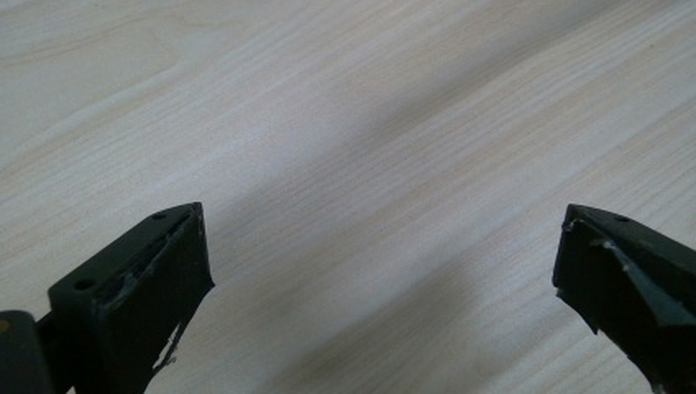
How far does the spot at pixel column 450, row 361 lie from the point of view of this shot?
12 cm, roughly.

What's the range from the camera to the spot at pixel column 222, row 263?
The spot at pixel column 222, row 263 sits about 13 cm away.

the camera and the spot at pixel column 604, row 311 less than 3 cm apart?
No.

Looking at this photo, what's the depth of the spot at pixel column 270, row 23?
15 cm from the camera.

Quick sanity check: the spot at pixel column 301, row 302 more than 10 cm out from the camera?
Yes.

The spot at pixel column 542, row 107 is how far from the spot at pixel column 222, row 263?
Straight line: 14 cm.

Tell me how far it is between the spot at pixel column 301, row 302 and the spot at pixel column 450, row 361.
approx 6 cm

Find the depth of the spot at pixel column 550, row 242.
Somewhere near 13 cm.

